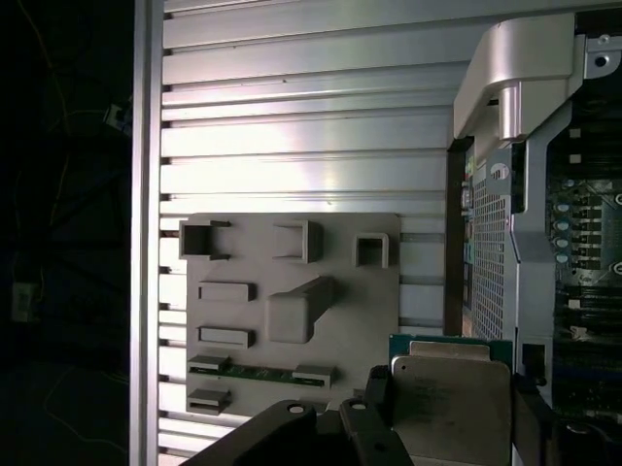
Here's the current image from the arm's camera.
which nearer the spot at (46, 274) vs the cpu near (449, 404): The cpu near (449, 404).
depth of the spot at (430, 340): 16 centimetres.
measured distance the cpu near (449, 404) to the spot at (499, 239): 12 centimetres.
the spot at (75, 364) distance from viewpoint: 137 centimetres.
